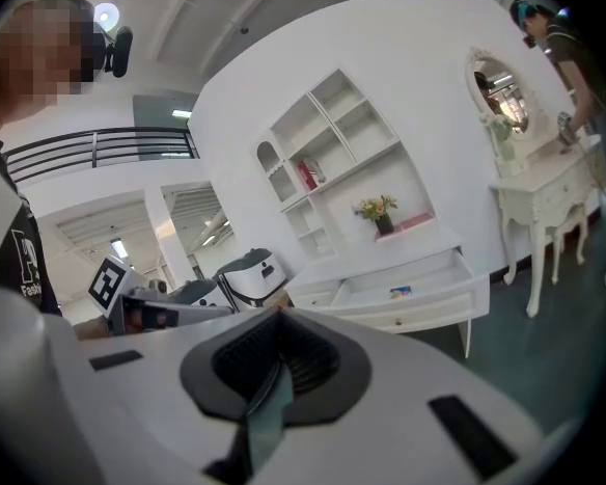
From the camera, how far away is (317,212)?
1.136 meters

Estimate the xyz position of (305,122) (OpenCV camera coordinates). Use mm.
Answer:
(44, -1025, 1137)

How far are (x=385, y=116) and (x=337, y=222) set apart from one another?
2.802ft

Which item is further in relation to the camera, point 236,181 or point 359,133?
point 236,181

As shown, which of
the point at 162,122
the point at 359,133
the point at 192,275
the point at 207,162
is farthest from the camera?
the point at 162,122

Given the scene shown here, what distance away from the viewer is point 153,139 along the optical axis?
1.529m

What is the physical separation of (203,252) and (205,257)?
0.207 m

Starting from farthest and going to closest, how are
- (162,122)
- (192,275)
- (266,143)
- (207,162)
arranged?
1. (162,122)
2. (207,162)
3. (192,275)
4. (266,143)

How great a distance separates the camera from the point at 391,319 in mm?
481

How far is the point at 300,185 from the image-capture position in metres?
1.112

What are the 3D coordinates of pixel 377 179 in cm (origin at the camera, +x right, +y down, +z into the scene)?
(55.9, -46.1, 107.4)

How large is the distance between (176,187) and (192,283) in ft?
5.111

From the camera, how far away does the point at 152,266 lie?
443.2cm

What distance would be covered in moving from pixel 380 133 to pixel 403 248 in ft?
2.713

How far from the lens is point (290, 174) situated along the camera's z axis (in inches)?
43.86

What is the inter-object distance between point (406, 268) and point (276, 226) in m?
1.293

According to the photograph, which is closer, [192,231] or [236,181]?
[236,181]

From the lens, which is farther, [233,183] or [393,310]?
[233,183]

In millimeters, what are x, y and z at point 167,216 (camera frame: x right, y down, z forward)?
(-1578, -289, 1440)

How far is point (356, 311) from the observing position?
0.541 m

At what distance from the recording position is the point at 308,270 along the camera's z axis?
1189mm

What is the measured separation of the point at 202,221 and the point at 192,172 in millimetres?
2413

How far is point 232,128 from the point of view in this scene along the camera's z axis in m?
1.481
